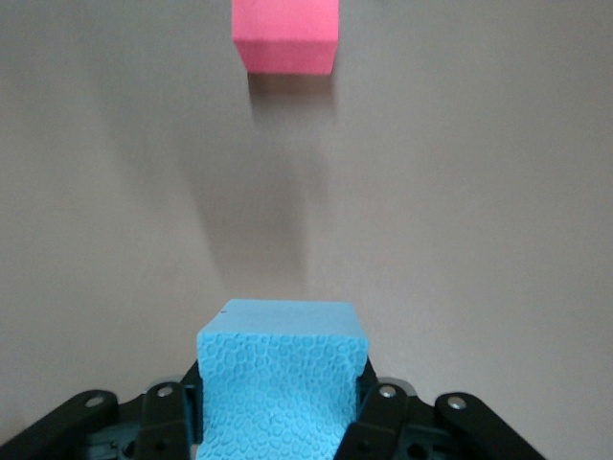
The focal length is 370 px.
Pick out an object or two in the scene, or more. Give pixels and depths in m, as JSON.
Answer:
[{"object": "blue block", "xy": [282, 370], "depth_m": 0.120}]

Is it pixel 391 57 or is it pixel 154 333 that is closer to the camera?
pixel 391 57

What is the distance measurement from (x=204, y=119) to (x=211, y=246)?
0.304 feet

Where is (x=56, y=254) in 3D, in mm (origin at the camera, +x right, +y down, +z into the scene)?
(-190, 15, 276)

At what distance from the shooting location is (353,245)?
0.909 ft

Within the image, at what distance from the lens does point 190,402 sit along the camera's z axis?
0.395ft

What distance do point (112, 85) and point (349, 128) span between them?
172 millimetres

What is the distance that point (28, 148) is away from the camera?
10.53 inches

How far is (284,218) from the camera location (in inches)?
10.81

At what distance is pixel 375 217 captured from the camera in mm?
275

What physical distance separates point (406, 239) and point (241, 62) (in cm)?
17.4

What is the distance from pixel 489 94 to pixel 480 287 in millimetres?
142

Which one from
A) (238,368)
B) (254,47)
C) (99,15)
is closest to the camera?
(238,368)

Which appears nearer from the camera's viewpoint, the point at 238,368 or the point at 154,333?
the point at 238,368

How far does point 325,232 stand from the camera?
10.86 inches

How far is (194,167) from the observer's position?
27.0cm

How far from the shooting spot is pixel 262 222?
275 millimetres

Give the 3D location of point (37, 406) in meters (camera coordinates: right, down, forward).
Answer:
(-0.214, 0.136, 0.290)
